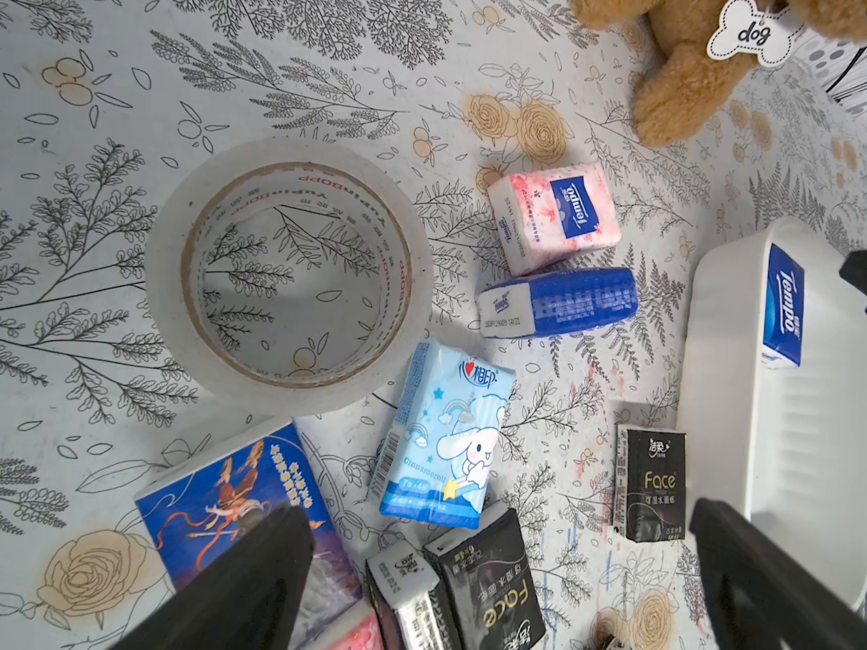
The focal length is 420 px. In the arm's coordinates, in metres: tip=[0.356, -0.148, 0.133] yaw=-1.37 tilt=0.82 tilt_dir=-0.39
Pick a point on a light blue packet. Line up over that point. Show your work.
Light blue packet: at (444, 433)
Spot straight below the gripper: (362, 441)
Gap right in the picture ≈ 0.029 m
Gap up in the picture ≈ 0.005 m
Picture right, in the arm's axes = (cos(yaw), sin(yaw)) = (cos(-1.37), sin(-1.37)) = (0.199, -0.980)
Picture up, in the arm's axes = (-sin(yaw), cos(yaw)) = (0.980, 0.199)
Move = gap right * picture right + gap up * picture up = 0.029 * (0.199, -0.980) + 0.005 * (0.980, 0.199) = (0.011, -0.027) m
New position = tip + move = (0.356, -0.148) + (0.011, -0.027) = (0.367, -0.175) m
Distance to move = sqrt(0.011^2 + (-0.027)^2) = 0.029 m
Lined up to begin with (within 0.02 m)? 0.029 >= 0.02, so no
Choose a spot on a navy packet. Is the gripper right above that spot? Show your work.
Navy packet: at (559, 302)
Spot straight below the gripper: (362, 441)
Gap right in the picture ≈ 0.079 m
Gap up in the picture ≈ 0.062 m
Picture right, in the arm's axes = (cos(yaw), sin(yaw)) = (cos(-1.37), sin(-1.37)) = (0.199, -0.980)
Picture up, in the arm's axes = (-sin(yaw), cos(yaw)) = (0.980, 0.199)
Move = gap right * picture right + gap up * picture up = 0.079 * (0.199, -0.980) + 0.062 * (0.980, 0.199) = (0.076, -0.065) m
New position = tip + move = (0.356, -0.148) + (0.076, -0.065) = (0.432, -0.213) m
Distance to move = sqrt(0.076^2 + (-0.065)^2) = 0.100 m
Lined up (within 0.02 m)? 0.100 >= 0.02, so no
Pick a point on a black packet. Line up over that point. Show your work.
Black packet: at (653, 482)
Spot straight below the gripper: (362, 441)
Gap right in the picture ≈ 0.172 m
Gap up in the picture ≈ -0.034 m
Picture right, in the arm's axes = (cos(yaw), sin(yaw)) = (cos(-1.37), sin(-1.37)) = (0.199, -0.980)
Picture up, in the arm's axes = (-sin(yaw), cos(yaw)) = (0.980, 0.199)
Move = gap right * picture right + gap up * picture up = 0.172 * (0.199, -0.980) + (-0.034) * (0.980, 0.199) = (0.001, -0.175) m
New position = tip + move = (0.356, -0.148) + (0.001, -0.175) = (0.357, -0.323) m
Distance to move = sqrt(0.001^2 + (-0.175)^2) = 0.175 m
Lined up to begin with (within 0.02 m)? 0.175 >= 0.02, so no
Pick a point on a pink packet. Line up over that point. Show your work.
Pink packet: at (554, 218)
Spot straight below the gripper: (362, 441)
Gap right in the picture ≈ 0.094 m
Gap up in the picture ≈ 0.110 m
Picture right, in the arm's axes = (cos(yaw), sin(yaw)) = (cos(-1.37), sin(-1.37)) = (0.199, -0.980)
Picture up, in the arm's axes = (-sin(yaw), cos(yaw)) = (0.980, 0.199)
Move = gap right * picture right + gap up * picture up = 0.094 * (0.199, -0.980) + 0.110 * (0.980, 0.199) = (0.127, -0.070) m
New position = tip + move = (0.356, -0.148) + (0.127, -0.070) = (0.483, -0.218) m
Distance to move = sqrt(0.127^2 + (-0.070)^2) = 0.145 m
Lined up to begin with (within 0.02 m)? 0.145 >= 0.02, so no
